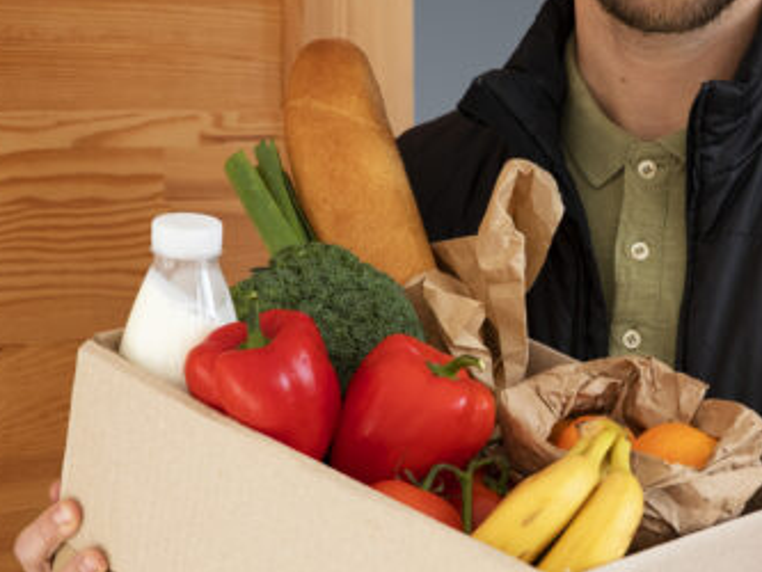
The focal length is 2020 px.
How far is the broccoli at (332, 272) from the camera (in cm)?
122.5
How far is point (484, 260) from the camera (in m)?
1.31
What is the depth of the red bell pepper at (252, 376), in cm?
115.4
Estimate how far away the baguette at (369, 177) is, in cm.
145.0
